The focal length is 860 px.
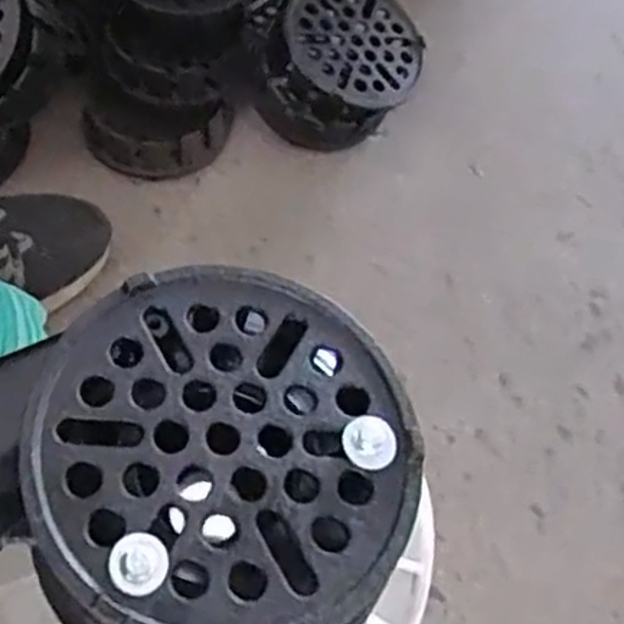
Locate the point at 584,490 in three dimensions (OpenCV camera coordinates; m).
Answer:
(0.186, 0.122, 0.640)

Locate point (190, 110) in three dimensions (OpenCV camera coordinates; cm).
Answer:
(-10.4, -17.3, 71.8)

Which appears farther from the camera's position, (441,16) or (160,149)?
(441,16)

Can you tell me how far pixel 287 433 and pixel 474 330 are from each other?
40.5 cm

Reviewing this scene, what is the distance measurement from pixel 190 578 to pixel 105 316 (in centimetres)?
9.7

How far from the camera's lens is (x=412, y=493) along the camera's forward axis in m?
0.304

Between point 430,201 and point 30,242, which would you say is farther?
point 430,201

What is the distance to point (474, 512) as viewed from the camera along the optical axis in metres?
0.621

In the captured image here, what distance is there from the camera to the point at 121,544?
0.278 m

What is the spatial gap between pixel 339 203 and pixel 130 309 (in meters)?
0.442

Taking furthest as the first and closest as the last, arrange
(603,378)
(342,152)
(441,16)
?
(441,16) > (342,152) > (603,378)

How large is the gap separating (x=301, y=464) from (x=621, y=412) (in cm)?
43.6

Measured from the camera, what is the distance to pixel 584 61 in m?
0.839

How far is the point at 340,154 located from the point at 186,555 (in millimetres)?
529

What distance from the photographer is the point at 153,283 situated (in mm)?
322

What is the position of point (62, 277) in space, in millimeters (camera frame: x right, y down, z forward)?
(-186, -26, 625)

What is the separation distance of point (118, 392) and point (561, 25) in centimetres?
71.7

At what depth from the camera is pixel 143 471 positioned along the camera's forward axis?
0.293 metres

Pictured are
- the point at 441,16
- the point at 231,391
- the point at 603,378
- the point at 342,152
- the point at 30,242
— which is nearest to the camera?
the point at 231,391

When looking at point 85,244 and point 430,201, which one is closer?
point 85,244

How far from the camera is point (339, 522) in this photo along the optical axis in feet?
0.968

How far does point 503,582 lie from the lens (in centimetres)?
60.7

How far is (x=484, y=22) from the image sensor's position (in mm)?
875
